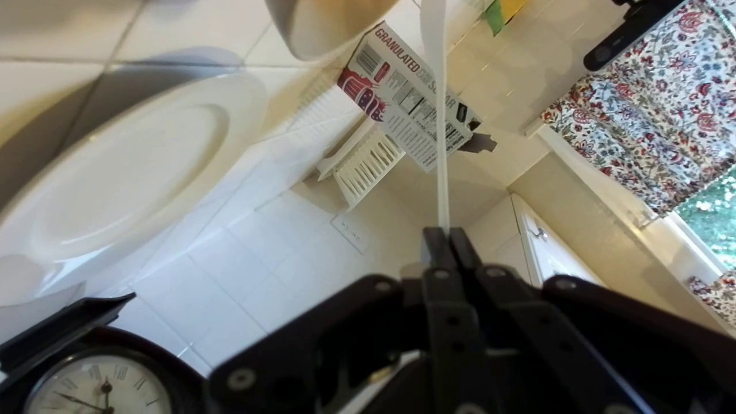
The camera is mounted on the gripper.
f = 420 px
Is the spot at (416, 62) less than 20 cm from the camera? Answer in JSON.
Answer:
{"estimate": false}
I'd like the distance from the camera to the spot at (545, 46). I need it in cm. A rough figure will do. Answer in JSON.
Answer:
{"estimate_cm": 119}
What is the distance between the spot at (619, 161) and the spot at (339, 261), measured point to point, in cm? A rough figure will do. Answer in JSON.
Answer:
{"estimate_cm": 83}
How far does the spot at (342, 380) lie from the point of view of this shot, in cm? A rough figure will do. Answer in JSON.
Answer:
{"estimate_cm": 10}
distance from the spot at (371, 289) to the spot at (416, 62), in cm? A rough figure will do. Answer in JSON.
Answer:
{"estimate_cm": 41}
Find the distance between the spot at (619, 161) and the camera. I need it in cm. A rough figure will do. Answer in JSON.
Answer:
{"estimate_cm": 118}
